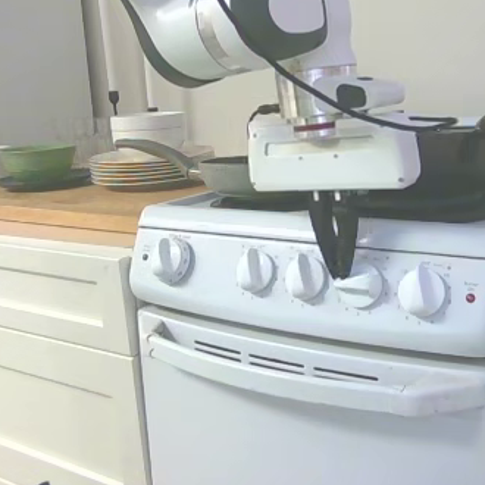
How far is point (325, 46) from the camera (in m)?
0.57
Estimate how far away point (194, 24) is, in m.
0.52
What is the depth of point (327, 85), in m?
0.56
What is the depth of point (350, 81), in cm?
57.4
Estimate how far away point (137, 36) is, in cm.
56.8
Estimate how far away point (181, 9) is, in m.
0.53
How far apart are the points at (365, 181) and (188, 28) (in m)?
0.22
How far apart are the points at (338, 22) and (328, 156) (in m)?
0.13
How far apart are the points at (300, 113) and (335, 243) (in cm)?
14.4
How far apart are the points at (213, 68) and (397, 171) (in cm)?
19.7
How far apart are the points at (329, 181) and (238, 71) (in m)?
0.15
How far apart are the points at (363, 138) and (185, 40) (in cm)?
19.1
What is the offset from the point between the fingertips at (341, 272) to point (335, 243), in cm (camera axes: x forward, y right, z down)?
-1.5, -0.7, -3.4
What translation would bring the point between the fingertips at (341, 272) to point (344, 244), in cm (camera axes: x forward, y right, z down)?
-2.0, 0.2, -3.3
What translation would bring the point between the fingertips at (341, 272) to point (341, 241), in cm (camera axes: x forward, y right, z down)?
-2.0, -0.1, -3.6
